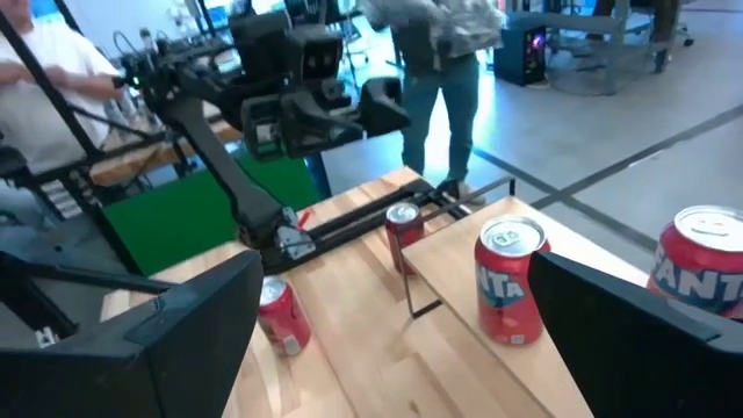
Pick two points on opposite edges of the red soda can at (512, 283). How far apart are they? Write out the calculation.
True size ≈ 12.7 cm
Opposite edges: (512, 216), (512, 344)
Apparent size = 344 − 216 = 128 px
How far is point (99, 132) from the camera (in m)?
1.646
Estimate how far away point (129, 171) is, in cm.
155.3
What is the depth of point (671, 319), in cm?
6.7
